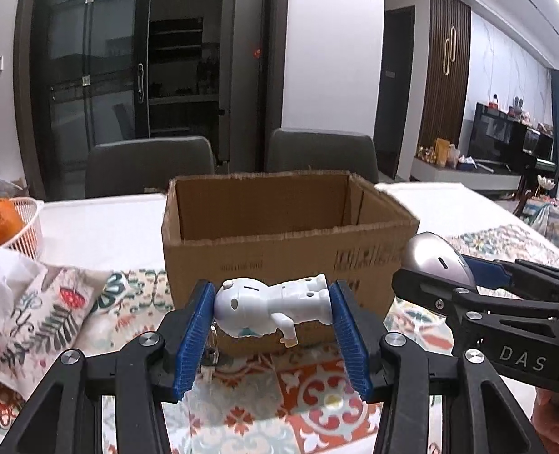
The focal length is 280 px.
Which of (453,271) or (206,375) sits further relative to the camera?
(206,375)

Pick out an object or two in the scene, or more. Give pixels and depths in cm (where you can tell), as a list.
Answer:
- open cardboard box [288, 244]: 21.0 cm
- fabric tissue holder [25, 312]

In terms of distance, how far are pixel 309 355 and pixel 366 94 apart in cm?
156.0

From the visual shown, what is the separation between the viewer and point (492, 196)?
2.75 metres

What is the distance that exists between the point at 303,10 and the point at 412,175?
2.12 meters

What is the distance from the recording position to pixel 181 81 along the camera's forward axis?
281.1 cm

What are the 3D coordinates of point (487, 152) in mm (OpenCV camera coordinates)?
(2672, -916, 2745)

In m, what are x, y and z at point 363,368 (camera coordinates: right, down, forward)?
(0.025, 0.042, 0.072)

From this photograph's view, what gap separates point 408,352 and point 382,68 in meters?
3.76

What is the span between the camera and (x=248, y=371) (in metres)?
0.26

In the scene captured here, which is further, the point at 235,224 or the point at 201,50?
the point at 201,50

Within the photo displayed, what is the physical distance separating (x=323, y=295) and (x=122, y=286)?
0.34 m

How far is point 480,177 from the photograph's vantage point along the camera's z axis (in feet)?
8.11

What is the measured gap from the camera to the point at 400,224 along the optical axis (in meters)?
0.23

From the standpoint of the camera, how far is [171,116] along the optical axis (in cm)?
296.1

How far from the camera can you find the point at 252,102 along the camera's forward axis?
153.6 centimetres

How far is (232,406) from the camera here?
0.737 feet

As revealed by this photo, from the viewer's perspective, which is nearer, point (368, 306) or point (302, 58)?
point (368, 306)
